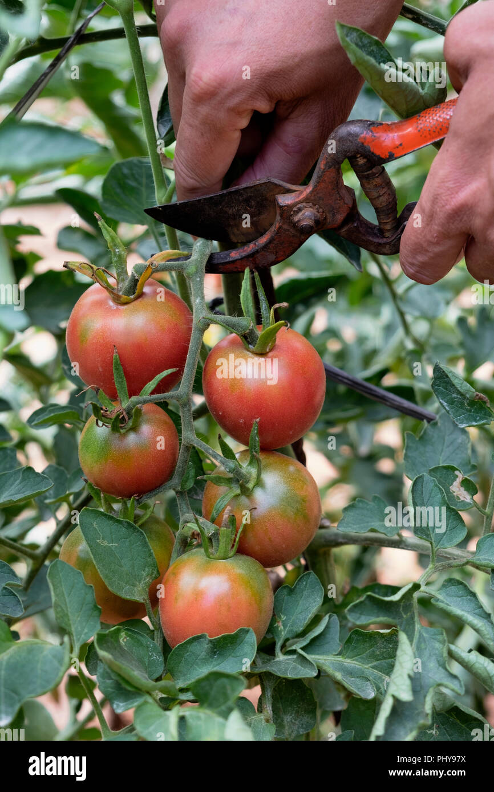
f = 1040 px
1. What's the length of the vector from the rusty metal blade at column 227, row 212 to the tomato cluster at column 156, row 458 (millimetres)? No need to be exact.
139
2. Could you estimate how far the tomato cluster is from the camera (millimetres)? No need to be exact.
482
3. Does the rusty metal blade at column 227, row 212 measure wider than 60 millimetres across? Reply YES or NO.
NO
